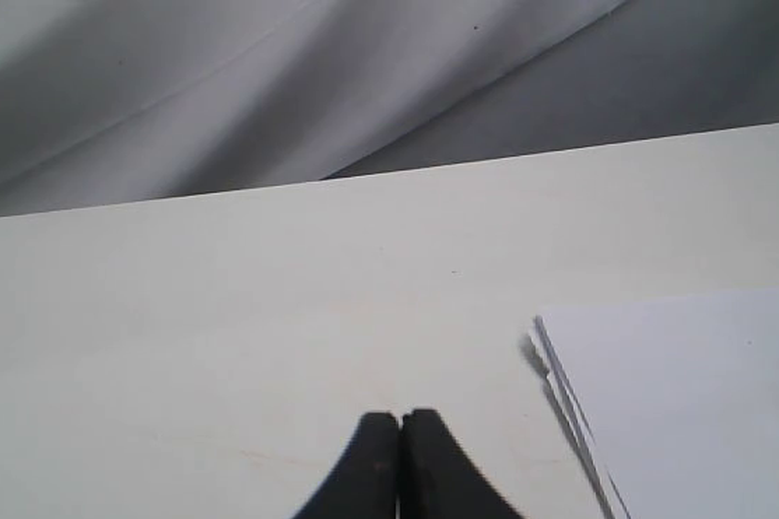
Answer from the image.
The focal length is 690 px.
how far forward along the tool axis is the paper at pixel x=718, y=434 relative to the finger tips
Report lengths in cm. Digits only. 20.7
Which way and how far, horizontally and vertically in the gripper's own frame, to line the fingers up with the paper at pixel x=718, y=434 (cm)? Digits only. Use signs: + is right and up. 16.3, -11.3
